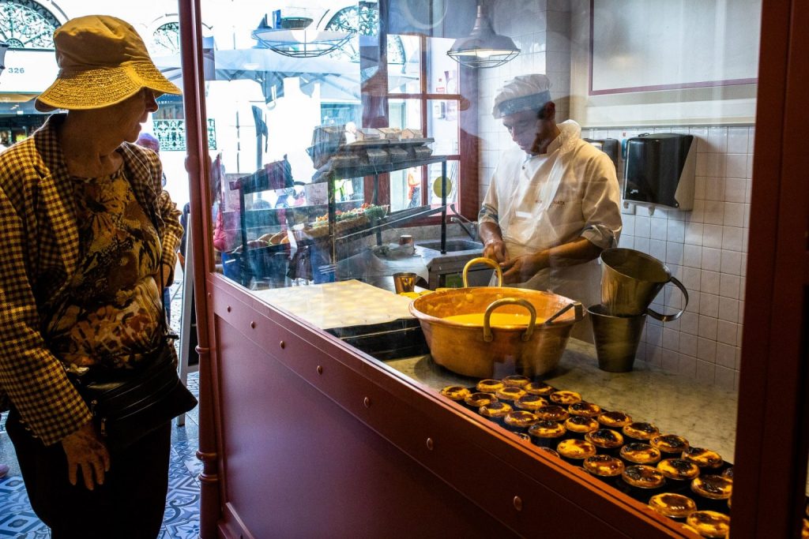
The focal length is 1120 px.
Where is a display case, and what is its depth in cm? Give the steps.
Position in the image: (321, 216)
Endpoints: (225, 257), (445, 165)
Span in pixels = √((445 - 225)² + (257 - 165)²) = 238 px
Actual span ≈ 102.3 cm
Depth = focal length × actual span / span in pixels = 1120 × 102.3 / 238 = 481.4 cm
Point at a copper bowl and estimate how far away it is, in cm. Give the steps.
Position in the image: (496, 338)
Endpoints: (419, 323), (569, 332)
Span in pixels = √((569 - 419)² + (332 - 323)²) = 150 px
Actual span ≈ 46.2 cm
Depth = focal length × actual span / span in pixels = 1120 × 46.2 / 150 = 345.0 cm
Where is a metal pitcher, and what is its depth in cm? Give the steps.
Position in the image: (634, 283)
Endpoints: (601, 266), (684, 309)
Span in pixels = √((684 - 601)² + (309 - 266)²) = 93 px
Actual span ≈ 25.8 cm
Depth = focal length × actual span / span in pixels = 1120 × 25.8 / 93 = 310.7 cm
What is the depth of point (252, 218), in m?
5.396
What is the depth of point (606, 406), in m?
3.207
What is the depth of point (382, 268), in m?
4.186
